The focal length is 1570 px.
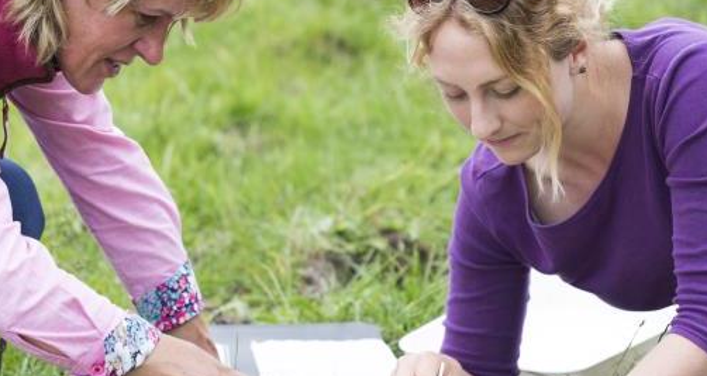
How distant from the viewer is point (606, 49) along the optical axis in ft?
8.73

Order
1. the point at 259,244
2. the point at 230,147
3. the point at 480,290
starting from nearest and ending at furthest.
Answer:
the point at 480,290 → the point at 259,244 → the point at 230,147

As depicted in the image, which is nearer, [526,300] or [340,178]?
[526,300]

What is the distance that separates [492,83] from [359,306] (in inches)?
52.8

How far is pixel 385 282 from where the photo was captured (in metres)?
3.96

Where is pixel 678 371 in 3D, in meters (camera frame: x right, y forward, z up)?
(0.53, 2.54, -0.30)

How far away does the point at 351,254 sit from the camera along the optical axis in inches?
162

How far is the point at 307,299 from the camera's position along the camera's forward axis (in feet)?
12.7

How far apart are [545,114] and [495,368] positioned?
68 cm

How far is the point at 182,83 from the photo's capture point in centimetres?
528

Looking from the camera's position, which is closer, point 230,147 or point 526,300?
point 526,300

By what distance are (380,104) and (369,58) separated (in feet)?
1.66

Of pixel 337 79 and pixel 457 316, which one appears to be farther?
pixel 337 79

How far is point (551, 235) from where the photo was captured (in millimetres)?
2769

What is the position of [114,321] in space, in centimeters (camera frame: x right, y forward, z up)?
(-37, 245, -21)

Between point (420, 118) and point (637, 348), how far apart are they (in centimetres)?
180

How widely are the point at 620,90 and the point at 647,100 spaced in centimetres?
5

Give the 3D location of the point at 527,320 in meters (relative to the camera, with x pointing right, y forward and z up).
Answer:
(0.41, 3.70, -0.31)

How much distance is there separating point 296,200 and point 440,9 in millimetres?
1978

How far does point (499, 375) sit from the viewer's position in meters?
3.04

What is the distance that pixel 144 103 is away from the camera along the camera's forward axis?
16.8 feet

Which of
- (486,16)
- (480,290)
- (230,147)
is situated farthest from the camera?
(230,147)

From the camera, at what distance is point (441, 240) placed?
13.5ft
